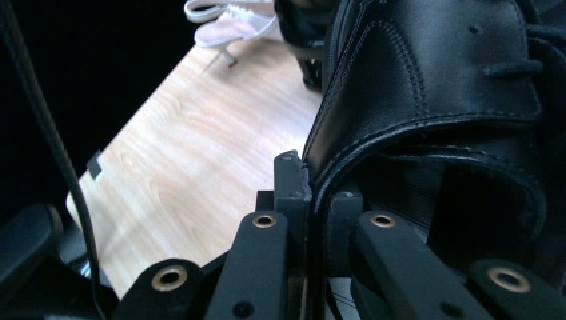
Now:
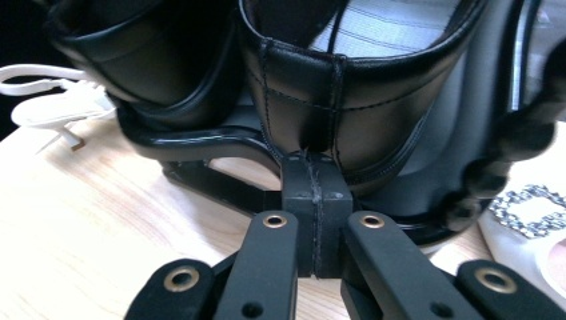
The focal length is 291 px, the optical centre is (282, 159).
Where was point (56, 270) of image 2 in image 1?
[231, 149]
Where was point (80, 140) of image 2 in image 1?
[234, 59]
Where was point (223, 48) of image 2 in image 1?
out of view
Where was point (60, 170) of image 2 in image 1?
[221, 82]
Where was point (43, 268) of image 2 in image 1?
[223, 148]
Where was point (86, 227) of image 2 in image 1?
[247, 122]
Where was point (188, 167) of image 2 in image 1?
[324, 76]
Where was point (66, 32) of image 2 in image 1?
out of view
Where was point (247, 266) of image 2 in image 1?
on the gripper
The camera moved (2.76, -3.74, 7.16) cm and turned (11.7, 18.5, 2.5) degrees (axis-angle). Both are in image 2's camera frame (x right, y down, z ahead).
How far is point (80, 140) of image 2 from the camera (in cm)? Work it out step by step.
Match in image 1: (234, 59)
Lens distortion: small
Without the rotation = (234, 59) rotated by (-11.7, -18.5, -2.5) degrees = (130, 119)
Disparity in x = 130 − 80 = 50 px
Pixels from centre = 130 − 282 = -152 px
Depth = (focal length × move right − pixels from centre × move ahead) ÷ disparity = (291 × 2.76 − (-152) × 7.16) ÷ 50 = (803.16 − (-1088.32)) ÷ 50 = 1891.48 ÷ 50 = 37.8 cm
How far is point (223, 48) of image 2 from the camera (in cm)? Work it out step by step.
Match in image 1: out of view, so can't triangulate
Estimated depth ≈ 18.4 cm
